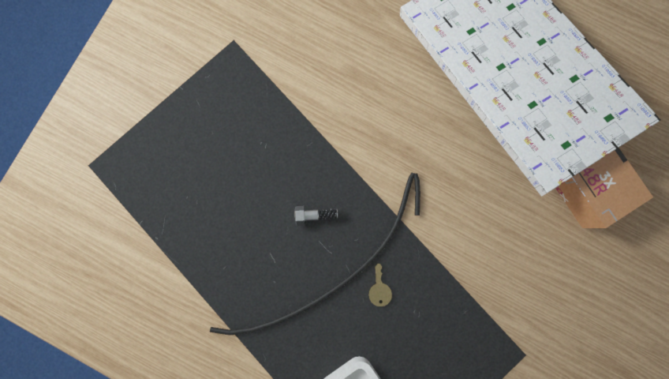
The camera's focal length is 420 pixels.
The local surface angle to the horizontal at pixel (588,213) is 90°.
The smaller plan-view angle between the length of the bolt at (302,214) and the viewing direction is 85°.
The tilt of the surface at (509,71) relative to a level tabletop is 10°.
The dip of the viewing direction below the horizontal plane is 85°.
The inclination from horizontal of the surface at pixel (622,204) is 0°.
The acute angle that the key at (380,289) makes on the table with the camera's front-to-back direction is 22°.
